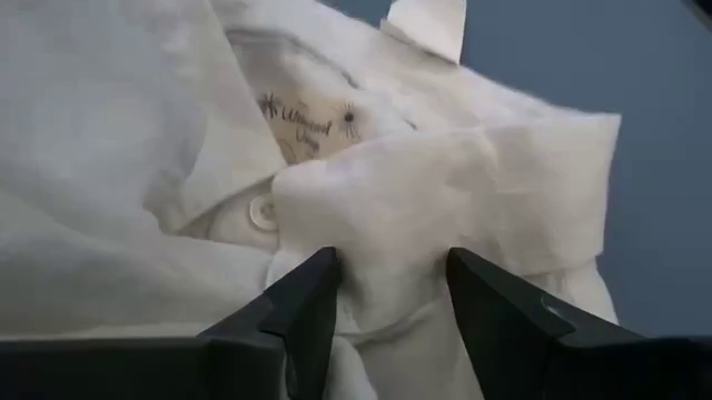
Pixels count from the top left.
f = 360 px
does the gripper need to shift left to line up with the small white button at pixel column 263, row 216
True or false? True
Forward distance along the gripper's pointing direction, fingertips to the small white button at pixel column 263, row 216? 0.018 metres forward.
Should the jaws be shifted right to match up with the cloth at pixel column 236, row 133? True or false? False
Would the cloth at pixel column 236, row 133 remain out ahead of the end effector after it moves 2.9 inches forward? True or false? False
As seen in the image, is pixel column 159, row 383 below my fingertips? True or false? True.
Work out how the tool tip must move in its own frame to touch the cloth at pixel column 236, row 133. 0.055 metres left, then 0.034 metres up, then 0.035 metres forward.
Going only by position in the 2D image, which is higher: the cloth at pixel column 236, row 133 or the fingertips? The cloth at pixel column 236, row 133.
